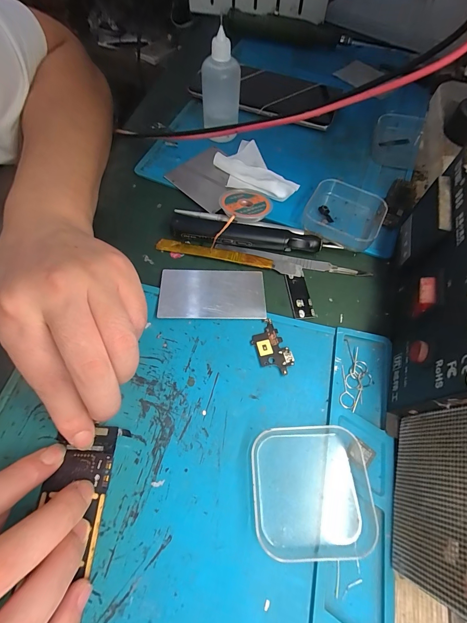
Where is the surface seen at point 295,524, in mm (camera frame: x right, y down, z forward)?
(35, 119, 163)

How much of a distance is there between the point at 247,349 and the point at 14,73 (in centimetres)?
29.2

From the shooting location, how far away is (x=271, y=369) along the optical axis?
0.205 metres

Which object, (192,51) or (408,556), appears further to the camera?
(192,51)

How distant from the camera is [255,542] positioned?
0.531 ft

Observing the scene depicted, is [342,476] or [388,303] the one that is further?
[388,303]

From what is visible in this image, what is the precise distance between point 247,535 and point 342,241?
21.5 cm

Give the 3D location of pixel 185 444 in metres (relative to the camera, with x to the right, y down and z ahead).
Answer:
(-0.030, 0.083, 0.183)

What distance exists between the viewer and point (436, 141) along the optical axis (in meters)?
0.304

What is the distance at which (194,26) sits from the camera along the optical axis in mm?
794

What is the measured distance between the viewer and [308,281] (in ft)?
0.796

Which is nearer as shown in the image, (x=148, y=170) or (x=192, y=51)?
(x=148, y=170)

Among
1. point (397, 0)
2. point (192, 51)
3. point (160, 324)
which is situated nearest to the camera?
point (160, 324)

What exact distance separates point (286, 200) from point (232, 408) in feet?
0.620

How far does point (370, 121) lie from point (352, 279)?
0.649 feet

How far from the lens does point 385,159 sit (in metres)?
0.304

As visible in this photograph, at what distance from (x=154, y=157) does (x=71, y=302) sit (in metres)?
0.200

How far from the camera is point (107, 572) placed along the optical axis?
0.154 meters

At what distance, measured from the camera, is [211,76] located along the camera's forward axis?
10.55 inches

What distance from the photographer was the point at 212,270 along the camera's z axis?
24.2 cm

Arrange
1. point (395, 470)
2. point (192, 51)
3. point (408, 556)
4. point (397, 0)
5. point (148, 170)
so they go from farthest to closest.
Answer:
point (192, 51) > point (397, 0) > point (148, 170) > point (395, 470) > point (408, 556)

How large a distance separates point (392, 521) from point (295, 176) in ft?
0.912

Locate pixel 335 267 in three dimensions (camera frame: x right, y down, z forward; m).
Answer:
(0.085, -0.036, 0.248)
